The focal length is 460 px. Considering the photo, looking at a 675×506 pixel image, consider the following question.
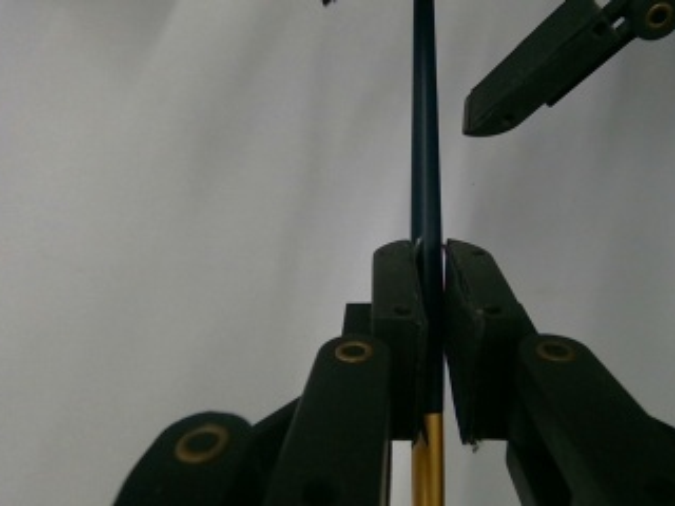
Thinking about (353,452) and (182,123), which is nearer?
(353,452)

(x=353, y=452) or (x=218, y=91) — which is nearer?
(x=353, y=452)

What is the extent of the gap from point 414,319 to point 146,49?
0.219 m

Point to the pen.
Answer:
(425, 135)

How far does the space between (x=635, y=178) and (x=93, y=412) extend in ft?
0.806

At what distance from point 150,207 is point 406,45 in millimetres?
138

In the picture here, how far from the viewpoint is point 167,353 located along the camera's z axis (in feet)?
0.646

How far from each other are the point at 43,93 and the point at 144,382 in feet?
0.491

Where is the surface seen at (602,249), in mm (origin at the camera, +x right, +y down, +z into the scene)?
(109, -1, 178)

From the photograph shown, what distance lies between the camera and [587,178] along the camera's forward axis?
0.185m

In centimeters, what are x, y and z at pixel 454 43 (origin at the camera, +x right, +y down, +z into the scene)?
(5.4, -9.7, 20.6)

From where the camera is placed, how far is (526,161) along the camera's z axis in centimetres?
19.0

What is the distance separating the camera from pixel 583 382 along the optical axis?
2.40 inches

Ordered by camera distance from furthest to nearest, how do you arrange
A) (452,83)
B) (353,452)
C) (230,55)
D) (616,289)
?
1. (230,55)
2. (452,83)
3. (616,289)
4. (353,452)

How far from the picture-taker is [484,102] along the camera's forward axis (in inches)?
4.60

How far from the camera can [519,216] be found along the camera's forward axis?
0.186 meters

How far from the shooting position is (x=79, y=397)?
0.199m

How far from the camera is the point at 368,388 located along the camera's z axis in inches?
2.47
